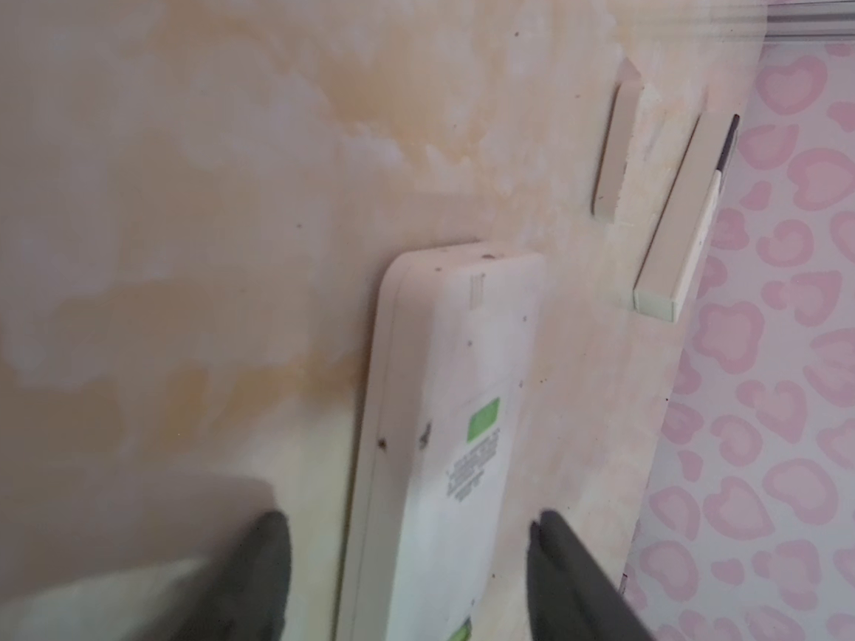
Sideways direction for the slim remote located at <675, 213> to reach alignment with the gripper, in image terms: left.
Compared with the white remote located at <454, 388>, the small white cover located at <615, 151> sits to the right in the photo.
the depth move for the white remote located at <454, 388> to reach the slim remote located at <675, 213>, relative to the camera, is farther
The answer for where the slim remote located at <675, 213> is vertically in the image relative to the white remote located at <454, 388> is up.
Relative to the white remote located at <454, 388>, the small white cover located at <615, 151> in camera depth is farther.
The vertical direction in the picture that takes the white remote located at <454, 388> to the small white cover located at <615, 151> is up.
